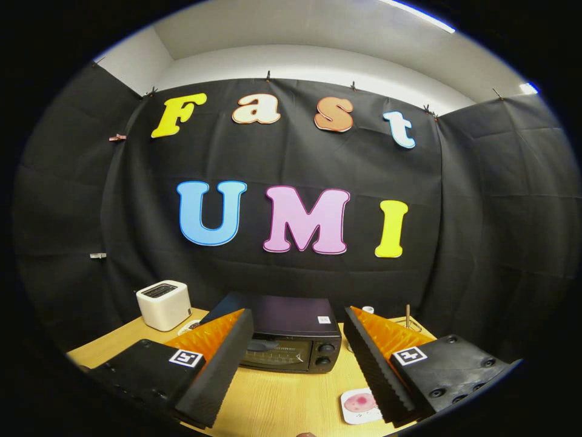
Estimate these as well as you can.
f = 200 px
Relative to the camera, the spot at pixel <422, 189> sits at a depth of 888 millimetres.
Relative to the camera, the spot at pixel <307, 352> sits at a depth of 348 millimetres.
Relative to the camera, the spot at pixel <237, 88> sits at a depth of 857 millimetres.
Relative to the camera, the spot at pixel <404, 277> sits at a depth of 859 millimetres.
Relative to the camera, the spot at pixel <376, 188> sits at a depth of 871 millimetres.
